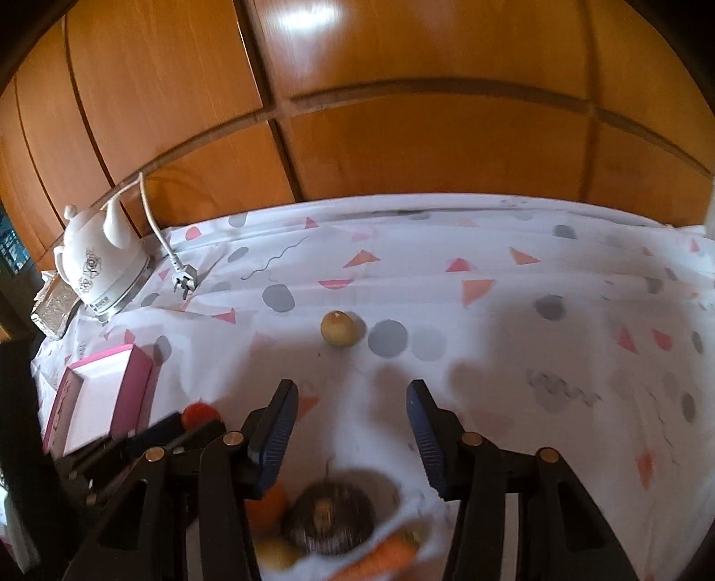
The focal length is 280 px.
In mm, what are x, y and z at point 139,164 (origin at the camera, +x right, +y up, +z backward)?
(-348, 241, -301)

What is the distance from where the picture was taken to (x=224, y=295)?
0.825ft

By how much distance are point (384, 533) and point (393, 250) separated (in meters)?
0.231

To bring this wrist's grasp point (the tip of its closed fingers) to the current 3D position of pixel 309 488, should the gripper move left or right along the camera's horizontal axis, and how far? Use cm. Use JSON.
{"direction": "left", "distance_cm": 2.3}

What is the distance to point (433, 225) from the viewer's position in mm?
268

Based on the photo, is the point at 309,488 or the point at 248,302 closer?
the point at 309,488

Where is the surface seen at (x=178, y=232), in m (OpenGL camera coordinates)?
(-0.266, 0.122, -0.353)

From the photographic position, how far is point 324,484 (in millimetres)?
125

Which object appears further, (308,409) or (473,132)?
(473,132)

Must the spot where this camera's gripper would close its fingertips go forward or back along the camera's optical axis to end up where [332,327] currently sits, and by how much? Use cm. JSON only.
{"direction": "forward", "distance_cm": 6.9}

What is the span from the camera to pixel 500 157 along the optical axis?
9.57 inches

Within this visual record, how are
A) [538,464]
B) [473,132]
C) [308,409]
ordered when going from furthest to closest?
[473,132]
[308,409]
[538,464]

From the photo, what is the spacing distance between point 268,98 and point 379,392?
1.083 ft

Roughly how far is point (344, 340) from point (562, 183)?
0.323 m

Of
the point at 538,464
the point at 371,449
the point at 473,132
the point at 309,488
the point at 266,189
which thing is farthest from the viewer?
the point at 266,189

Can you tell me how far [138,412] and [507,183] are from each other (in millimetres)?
457

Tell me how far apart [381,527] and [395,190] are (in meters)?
0.327

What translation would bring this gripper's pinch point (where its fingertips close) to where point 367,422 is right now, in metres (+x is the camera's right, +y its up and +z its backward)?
(0.009, -0.033, -0.034)

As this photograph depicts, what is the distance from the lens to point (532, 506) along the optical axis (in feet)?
0.158

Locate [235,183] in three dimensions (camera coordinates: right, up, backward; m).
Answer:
(-0.160, 0.177, -0.328)

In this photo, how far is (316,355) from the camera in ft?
0.668

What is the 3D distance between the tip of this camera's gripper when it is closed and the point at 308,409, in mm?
62

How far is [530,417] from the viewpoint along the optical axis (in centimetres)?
13.9

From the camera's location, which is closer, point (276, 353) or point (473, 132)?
point (276, 353)

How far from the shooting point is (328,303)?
0.220 m

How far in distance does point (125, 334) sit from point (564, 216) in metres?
0.552

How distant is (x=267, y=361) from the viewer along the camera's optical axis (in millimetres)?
206
